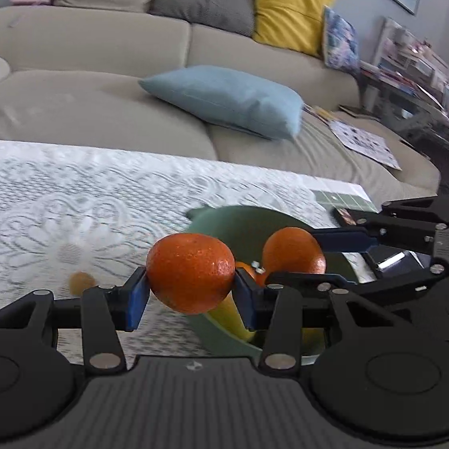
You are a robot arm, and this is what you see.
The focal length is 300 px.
the green bowl distance from lens = 34.7 centimeters
the large orange at (191, 269) - width = 4.2 centimeters
farther from viewpoint the blue pillow at (233, 99) vs the large orange at (191, 269) = the blue pillow
estimated 3D distance, the large orange at (191, 269) to the blue pillow at (233, 99) = 68.6 centimeters
